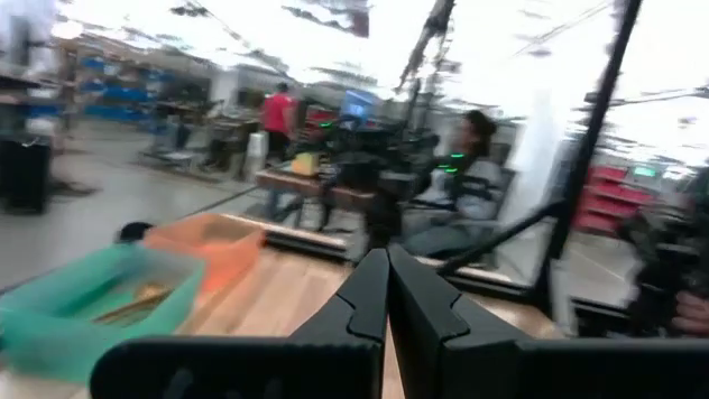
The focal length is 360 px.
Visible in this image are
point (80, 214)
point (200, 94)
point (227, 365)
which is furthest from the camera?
point (200, 94)

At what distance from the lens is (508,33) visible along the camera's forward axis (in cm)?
436.4

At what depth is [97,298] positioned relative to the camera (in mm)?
454

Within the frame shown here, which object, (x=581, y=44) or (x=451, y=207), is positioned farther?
(x=581, y=44)

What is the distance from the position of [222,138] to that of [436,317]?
557.8 centimetres

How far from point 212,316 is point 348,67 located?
465.8cm

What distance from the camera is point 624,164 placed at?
4.490 metres

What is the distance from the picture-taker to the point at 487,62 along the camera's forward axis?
4525 millimetres

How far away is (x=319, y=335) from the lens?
0.058 metres

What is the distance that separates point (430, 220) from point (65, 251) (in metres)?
2.405

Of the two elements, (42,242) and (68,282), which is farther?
(42,242)

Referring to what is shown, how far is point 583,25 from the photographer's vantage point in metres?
4.228

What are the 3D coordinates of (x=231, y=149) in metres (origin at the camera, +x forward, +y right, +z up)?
(5.249, -1.768, 0.718)

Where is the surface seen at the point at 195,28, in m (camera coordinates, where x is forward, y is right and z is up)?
(4.902, -2.140, 2.307)

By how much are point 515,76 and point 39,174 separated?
16.392ft

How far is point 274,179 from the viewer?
1.837 meters

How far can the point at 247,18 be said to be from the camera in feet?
15.656

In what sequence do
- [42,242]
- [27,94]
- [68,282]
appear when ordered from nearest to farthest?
1. [68,282]
2. [42,242]
3. [27,94]

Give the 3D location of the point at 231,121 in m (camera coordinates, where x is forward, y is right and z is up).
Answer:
(5.159, -1.738, 1.102)

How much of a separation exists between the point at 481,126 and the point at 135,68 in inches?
202.02

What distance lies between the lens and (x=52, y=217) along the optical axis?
9.525ft

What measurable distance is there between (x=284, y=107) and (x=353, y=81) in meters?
0.978
